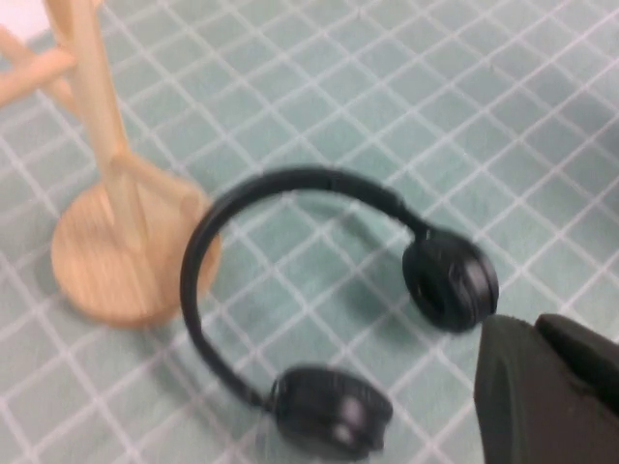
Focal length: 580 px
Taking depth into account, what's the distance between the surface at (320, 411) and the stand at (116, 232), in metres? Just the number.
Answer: 0.188
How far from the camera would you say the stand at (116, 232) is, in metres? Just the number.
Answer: 0.400
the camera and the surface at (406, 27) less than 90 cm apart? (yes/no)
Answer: Yes
